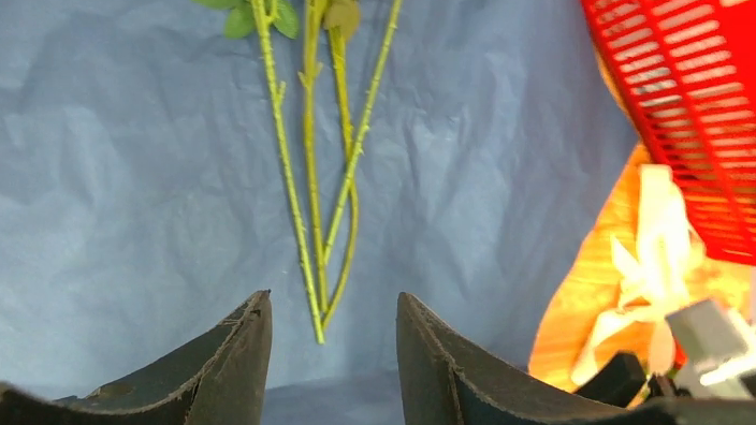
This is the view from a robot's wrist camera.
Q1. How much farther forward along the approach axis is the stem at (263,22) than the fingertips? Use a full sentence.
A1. The forward distance from the fingertips along the tool axis to the stem at (263,22) is 8.8 inches.

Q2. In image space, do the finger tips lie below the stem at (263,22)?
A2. Yes.

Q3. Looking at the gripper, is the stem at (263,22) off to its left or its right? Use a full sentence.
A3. The stem at (263,22) lies to the gripper's left.

